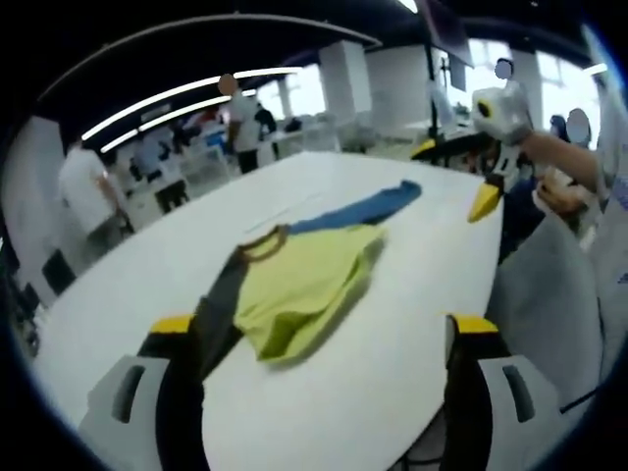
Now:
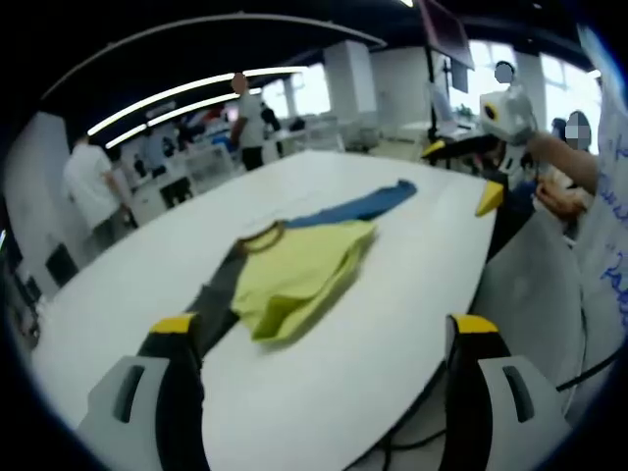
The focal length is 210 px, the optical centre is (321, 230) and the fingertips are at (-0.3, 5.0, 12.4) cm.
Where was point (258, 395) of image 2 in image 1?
[268, 418]
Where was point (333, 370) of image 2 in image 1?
[347, 390]
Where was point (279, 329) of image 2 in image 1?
[287, 347]
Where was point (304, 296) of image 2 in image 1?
[313, 311]
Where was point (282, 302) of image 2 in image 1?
[289, 319]
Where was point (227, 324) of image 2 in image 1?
[229, 341]
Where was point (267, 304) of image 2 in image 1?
[273, 321]
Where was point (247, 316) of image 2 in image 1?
[252, 333]
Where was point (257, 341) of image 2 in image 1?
[263, 361]
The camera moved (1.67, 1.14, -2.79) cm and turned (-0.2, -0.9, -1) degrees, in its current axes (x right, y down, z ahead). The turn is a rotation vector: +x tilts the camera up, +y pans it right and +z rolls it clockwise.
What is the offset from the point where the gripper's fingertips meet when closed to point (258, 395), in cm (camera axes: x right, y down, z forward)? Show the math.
Match in image 1: (268, 418)
Lens distortion: too large to triangulate
Estimated depth ~ 20.2 cm
Right of the camera ~ -8.4 cm
Down from the camera ~ 21.8 cm
From the fingertips = (right, down, depth) - fingertips = (-8.4, 21.8, 20.2) - (-0.3, 5.0, 12.4) = (-8.1, 16.8, 7.8) cm
Between the fingers? no
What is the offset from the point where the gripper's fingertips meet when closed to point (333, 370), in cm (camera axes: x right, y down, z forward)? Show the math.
Match in image 1: (347, 390)
Lens distortion: too large to triangulate
Estimated depth ~ 22.9 cm
Right of the camera ~ 1.5 cm
Down from the camera ~ 18.2 cm
From the fingertips = (right, down, depth) - fingertips = (1.5, 18.2, 22.9) - (-0.3, 5.0, 12.4) = (1.8, 13.2, 10.5) cm
Between the fingers? no
